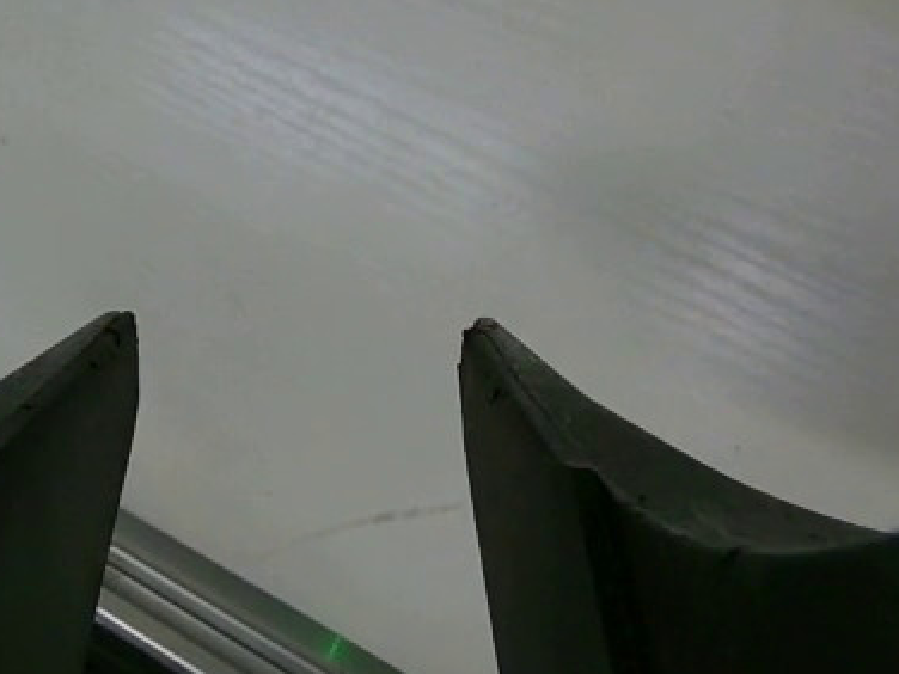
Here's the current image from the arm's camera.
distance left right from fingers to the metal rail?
To be in line with the metal rail, the fingertips should slide 5.1 centimeters left.
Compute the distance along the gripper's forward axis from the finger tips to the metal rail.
The metal rail lies ahead of the gripper tips, along the gripper axis, by 3.9 centimeters.
